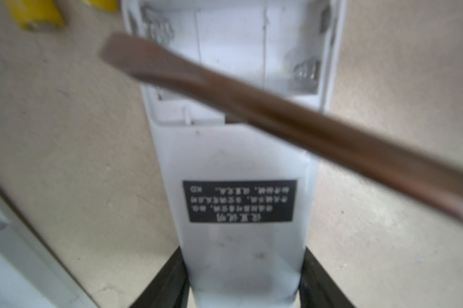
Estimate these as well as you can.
lateral correction for the protruding yellow battery located at (x=35, y=14) - left
Camera frame vertical offset sign from the gripper's centerline for the protruding yellow battery located at (x=35, y=14) - up
camera-to-protruding yellow battery located at (x=35, y=14) distance - 4.7 centimetres
